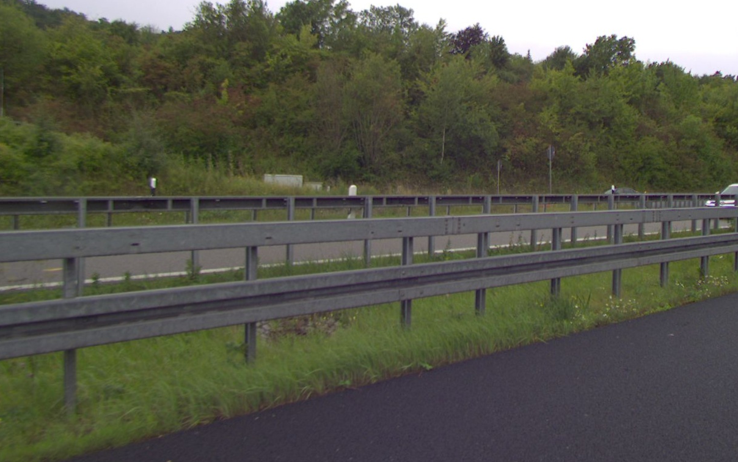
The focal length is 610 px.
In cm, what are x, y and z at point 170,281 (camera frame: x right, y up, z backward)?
(-249, -59, -805)

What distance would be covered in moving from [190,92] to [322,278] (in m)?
44.9

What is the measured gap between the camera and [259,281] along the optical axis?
27.2 ft

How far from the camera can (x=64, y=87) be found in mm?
47222

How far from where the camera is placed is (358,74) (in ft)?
145

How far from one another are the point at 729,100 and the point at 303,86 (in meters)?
54.1

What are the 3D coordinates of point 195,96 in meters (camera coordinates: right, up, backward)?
(-12.89, 9.73, -46.32)

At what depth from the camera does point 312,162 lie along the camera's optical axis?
45.2 m

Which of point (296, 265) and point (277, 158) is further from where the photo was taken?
point (277, 158)

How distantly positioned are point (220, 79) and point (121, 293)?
44083mm

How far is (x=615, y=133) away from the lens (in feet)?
180

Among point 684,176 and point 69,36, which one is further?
point 684,176

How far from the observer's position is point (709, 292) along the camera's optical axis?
8.18 m

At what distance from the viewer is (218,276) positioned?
27.6 feet

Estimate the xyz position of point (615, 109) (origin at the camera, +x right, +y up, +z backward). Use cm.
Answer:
(2357, 1109, -5538)

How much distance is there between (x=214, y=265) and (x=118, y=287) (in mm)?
2405

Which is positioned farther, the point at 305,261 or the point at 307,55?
the point at 307,55

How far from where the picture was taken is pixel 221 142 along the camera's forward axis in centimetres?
4307

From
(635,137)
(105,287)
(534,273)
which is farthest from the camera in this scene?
(635,137)

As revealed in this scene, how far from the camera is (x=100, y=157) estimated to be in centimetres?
2014

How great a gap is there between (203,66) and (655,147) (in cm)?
4056

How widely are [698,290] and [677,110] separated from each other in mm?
61098

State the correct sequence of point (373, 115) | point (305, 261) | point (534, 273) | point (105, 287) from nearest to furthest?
1. point (534, 273)
2. point (105, 287)
3. point (305, 261)
4. point (373, 115)
